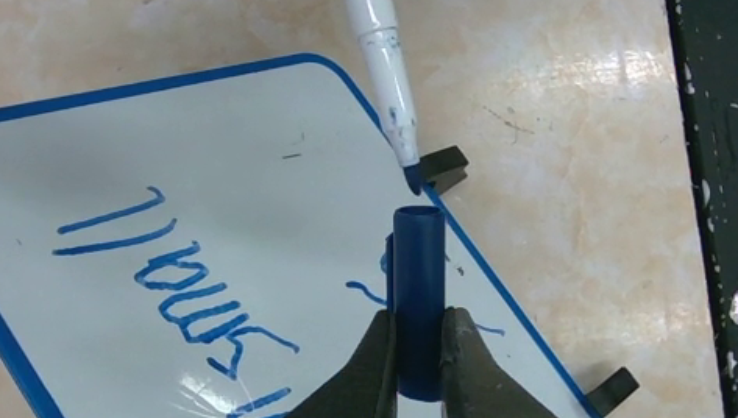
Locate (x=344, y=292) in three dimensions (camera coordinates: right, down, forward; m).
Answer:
(-0.010, 0.036, 0.290)

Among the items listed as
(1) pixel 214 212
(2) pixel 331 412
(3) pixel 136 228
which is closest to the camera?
(2) pixel 331 412

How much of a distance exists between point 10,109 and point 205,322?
10.7 cm

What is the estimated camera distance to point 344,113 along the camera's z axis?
1.160 ft

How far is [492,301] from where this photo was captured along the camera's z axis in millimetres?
333

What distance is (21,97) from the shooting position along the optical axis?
1.415 ft

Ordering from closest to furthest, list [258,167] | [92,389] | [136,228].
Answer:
[92,389] → [136,228] → [258,167]

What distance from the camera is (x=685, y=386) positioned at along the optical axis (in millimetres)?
345

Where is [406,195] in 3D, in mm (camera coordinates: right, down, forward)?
(20, -6, 343)

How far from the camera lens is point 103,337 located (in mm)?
230

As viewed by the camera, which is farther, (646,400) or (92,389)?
(646,400)

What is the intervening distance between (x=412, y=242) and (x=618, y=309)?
257mm

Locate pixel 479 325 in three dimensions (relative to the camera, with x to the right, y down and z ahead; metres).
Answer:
(0.054, 0.056, 0.320)

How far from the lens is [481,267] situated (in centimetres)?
34.2

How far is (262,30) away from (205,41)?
0.036 metres

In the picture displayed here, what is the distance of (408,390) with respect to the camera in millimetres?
141

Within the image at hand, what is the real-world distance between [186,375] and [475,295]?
148 mm

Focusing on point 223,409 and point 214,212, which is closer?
point 223,409

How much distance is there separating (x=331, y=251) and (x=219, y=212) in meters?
0.051

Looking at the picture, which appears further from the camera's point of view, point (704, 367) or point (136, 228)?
point (704, 367)

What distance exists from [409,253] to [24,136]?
0.598 ft

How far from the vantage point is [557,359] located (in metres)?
0.334

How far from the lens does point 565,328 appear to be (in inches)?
14.15
